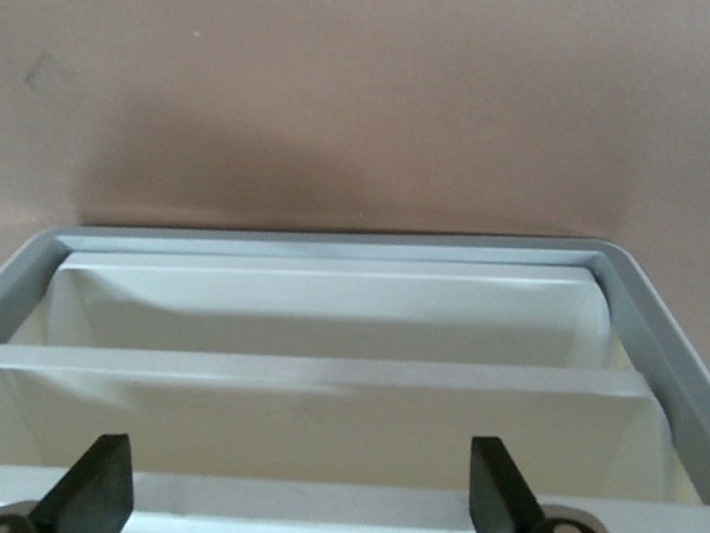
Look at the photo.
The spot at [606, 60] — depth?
The spot at [606, 60] sits about 22.7 cm away.

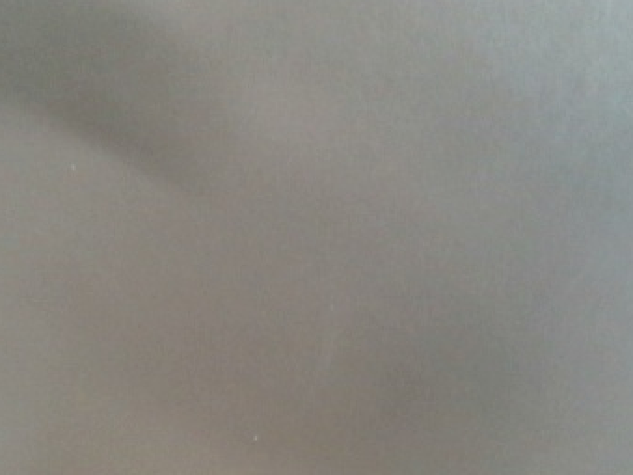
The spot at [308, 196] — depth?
The spot at [308, 196] sits about 28.1 cm away.

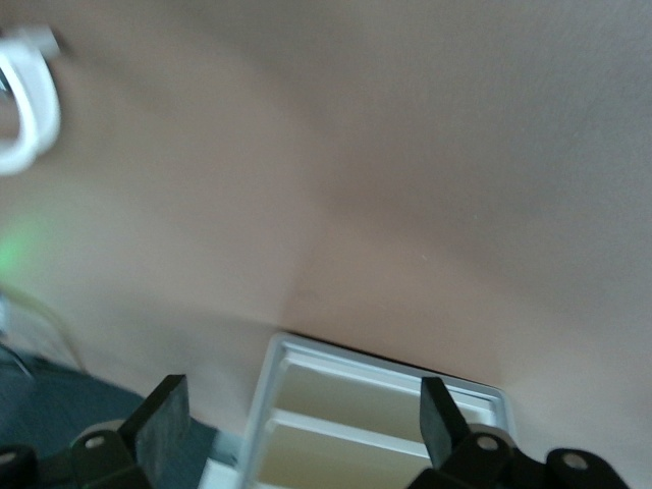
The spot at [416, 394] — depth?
The spot at [416, 394] sits about 46.4 cm away.

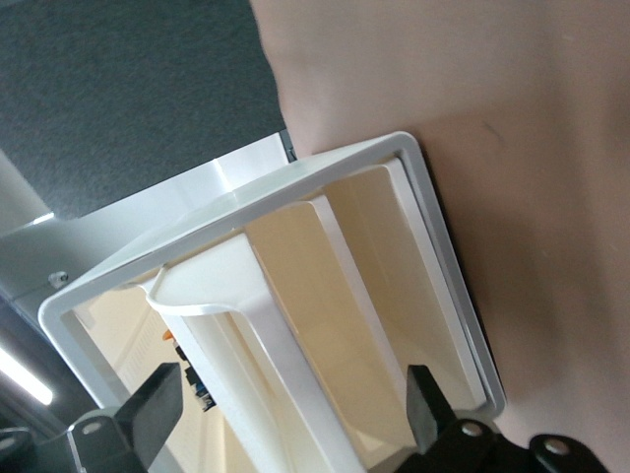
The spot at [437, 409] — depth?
The spot at [437, 409] sits about 11.8 cm away.

